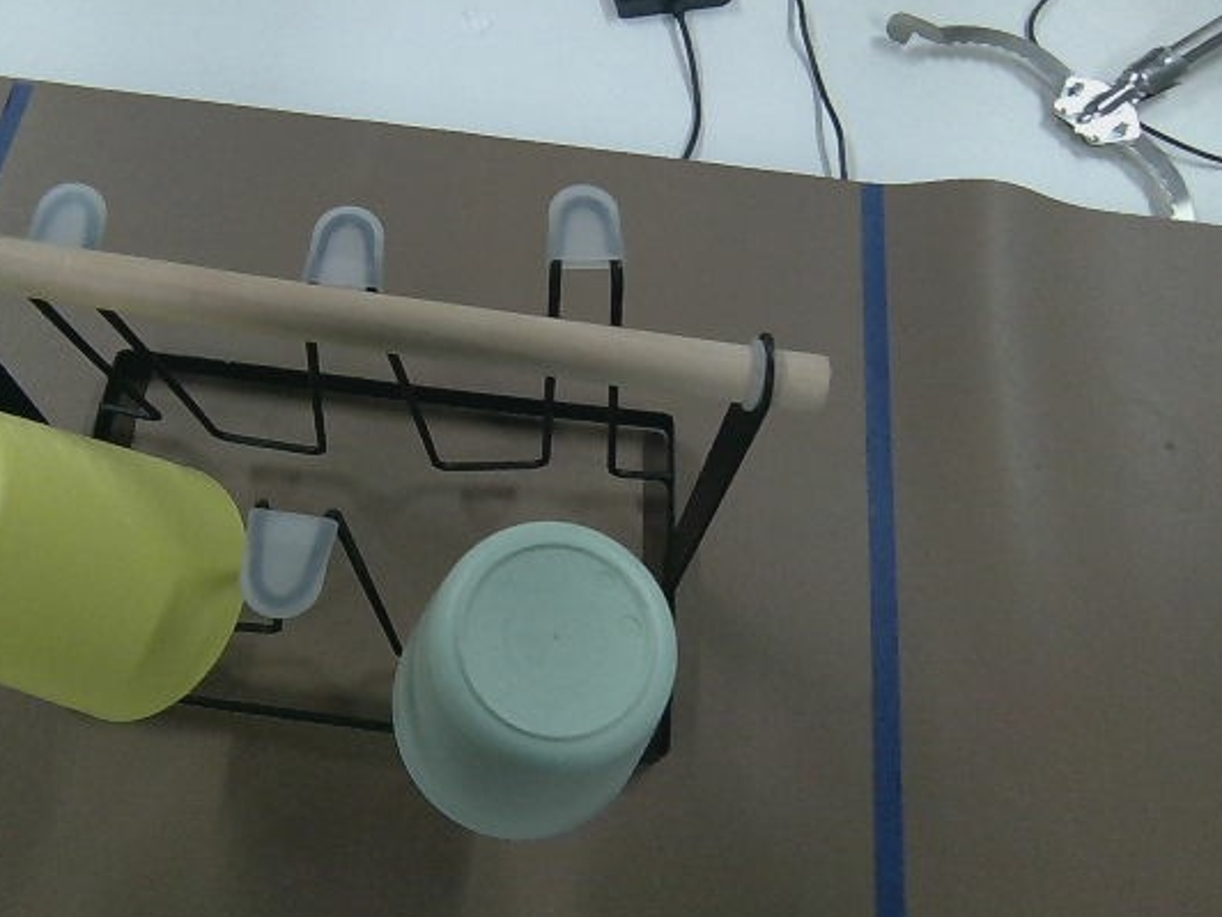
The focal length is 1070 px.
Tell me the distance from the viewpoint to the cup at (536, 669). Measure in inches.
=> It's 9.5 in away.
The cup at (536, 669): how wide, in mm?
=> 61 mm or so.
